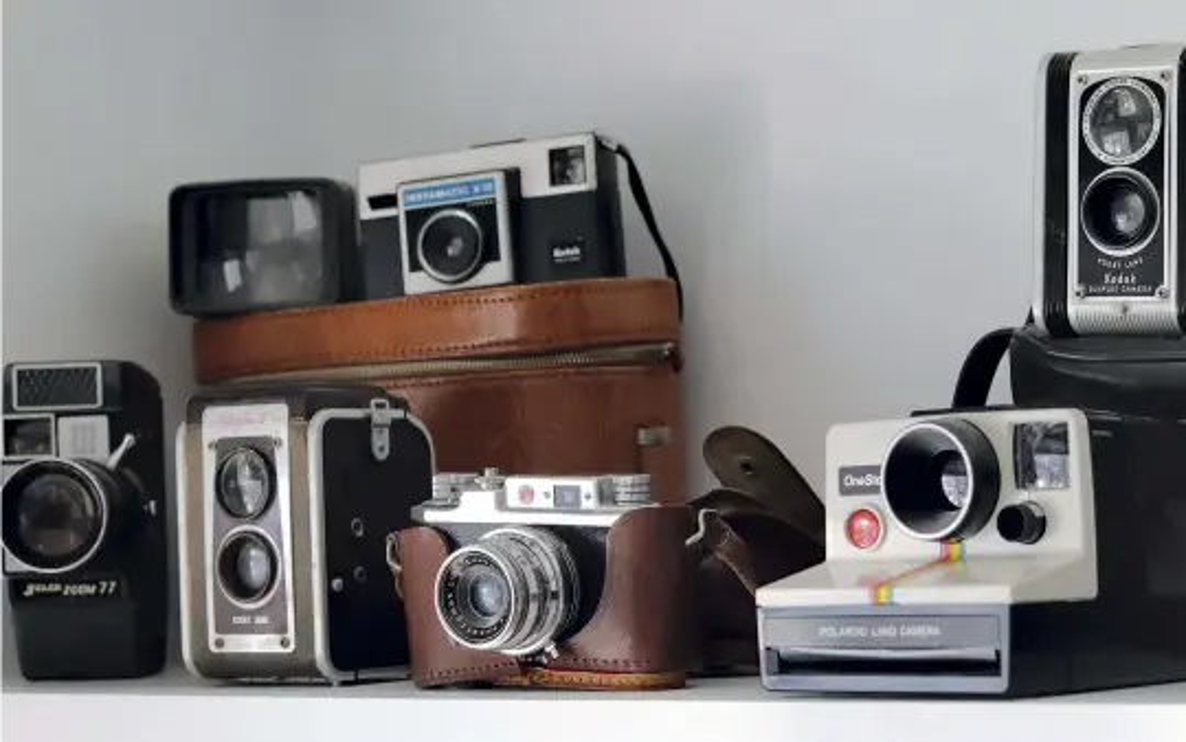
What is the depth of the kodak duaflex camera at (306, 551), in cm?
125.6
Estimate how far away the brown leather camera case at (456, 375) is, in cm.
134.2
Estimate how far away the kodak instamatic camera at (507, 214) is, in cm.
135.4
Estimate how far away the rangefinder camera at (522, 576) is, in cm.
118.8
